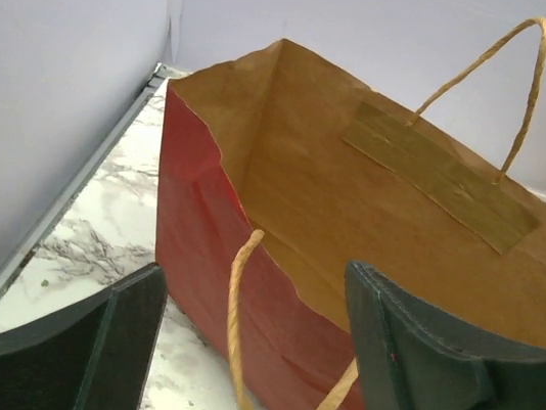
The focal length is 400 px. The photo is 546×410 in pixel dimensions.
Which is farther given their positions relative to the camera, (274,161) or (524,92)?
(524,92)

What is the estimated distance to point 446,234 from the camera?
0.320 m

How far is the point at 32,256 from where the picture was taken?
0.437 metres

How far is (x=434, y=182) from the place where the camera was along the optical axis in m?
0.307

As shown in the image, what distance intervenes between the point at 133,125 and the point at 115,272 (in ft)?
0.790

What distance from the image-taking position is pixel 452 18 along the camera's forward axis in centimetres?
54.5

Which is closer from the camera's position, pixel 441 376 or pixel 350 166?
pixel 441 376

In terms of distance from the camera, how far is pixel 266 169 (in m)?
0.403

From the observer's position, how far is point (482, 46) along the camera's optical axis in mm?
561

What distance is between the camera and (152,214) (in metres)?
0.501

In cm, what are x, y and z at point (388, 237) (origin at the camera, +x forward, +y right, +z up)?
(35.9, 10.3, -2.9)

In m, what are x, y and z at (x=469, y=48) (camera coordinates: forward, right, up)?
(0.567, 0.277, 0.220)

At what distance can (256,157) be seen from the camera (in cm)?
40.1

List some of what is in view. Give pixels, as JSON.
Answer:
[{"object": "string handle", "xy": [239, 358]}]

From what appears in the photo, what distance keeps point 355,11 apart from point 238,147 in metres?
0.329

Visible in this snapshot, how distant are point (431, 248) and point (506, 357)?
0.292 metres

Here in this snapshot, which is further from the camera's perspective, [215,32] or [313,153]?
[215,32]

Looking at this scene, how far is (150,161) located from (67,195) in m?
0.115
